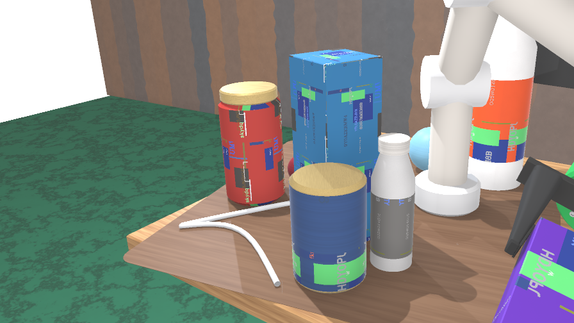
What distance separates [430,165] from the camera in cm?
64.1

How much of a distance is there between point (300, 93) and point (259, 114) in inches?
3.99

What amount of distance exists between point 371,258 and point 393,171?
4.15 inches

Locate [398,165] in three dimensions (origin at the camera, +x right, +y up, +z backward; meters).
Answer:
(0.106, -0.004, -0.491)

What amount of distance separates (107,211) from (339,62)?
2476mm

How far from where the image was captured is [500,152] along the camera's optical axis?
0.676 metres

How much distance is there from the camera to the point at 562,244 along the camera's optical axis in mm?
337

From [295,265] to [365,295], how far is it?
7.3cm

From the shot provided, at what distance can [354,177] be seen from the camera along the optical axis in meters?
0.478

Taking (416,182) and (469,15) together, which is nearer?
(469,15)

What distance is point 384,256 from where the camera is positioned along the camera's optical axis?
52.2 cm

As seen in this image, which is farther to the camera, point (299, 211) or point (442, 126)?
point (442, 126)

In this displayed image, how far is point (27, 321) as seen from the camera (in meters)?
1.892

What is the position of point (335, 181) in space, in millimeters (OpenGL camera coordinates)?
(44, -18, -474)

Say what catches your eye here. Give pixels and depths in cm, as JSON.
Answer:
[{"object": "bottle", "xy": [392, 204], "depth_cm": 49.9}, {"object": "can", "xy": [328, 226], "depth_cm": 46.6}, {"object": "jar", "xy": [252, 142], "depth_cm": 64.8}]

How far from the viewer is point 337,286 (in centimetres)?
48.9

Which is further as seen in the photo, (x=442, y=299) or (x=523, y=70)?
(x=523, y=70)

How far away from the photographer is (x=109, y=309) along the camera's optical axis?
1937 mm
